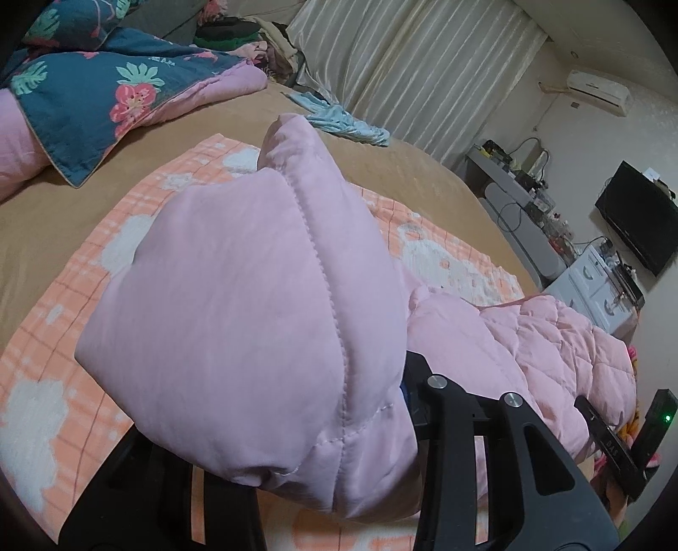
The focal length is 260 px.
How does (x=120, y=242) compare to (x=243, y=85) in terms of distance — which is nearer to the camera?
(x=120, y=242)

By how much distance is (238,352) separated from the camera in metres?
0.052

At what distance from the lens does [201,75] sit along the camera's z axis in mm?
532

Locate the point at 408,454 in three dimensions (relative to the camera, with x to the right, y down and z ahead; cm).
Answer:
(2.1, 5.5, 6.2)

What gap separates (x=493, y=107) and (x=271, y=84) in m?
2.280

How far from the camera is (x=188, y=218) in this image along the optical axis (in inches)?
2.51

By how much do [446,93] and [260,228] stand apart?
284.2 centimetres

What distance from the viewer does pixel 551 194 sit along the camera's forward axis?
67.29 inches

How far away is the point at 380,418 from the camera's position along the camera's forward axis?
0.204ft

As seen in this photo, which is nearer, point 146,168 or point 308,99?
point 146,168

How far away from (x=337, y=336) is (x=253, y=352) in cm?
2.0

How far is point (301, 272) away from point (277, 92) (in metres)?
1.460

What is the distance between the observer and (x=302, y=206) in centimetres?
7.0

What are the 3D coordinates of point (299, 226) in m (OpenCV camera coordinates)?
(-0.010, -0.011, 0.067)

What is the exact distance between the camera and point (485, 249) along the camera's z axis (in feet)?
2.571

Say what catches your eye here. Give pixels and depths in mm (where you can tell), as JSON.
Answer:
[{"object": "pink quilted jacket", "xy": [237, 322], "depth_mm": 54}, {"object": "orange checked blanket", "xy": [51, 339]}, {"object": "bed", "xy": [64, 221]}]

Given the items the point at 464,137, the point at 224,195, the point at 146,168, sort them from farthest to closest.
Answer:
the point at 464,137
the point at 146,168
the point at 224,195

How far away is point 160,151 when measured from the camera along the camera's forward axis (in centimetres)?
39.9
